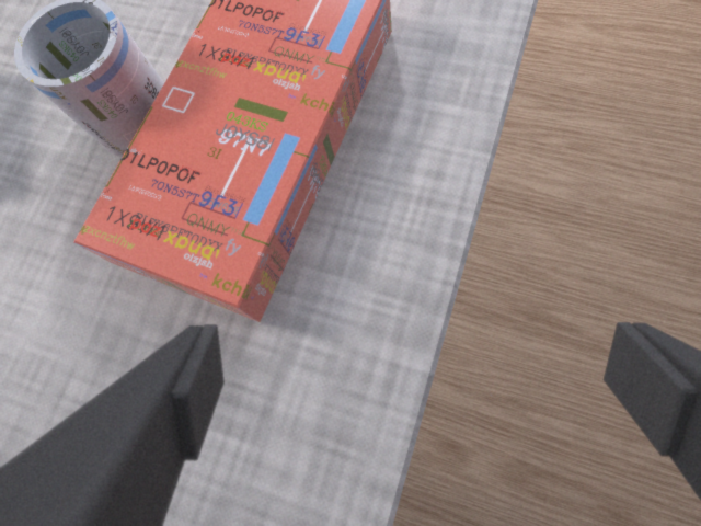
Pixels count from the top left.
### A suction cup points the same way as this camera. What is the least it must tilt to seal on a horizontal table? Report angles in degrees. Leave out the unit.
19

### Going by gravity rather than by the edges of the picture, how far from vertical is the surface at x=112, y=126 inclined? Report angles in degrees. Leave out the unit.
1

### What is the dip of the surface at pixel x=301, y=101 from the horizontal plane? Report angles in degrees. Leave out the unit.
0

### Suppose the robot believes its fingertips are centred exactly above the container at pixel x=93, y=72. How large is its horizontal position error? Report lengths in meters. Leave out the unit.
0.180

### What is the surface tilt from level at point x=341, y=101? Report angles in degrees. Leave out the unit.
89

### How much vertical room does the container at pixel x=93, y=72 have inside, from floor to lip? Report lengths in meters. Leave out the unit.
0.051

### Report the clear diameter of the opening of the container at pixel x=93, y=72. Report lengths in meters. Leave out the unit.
0.036

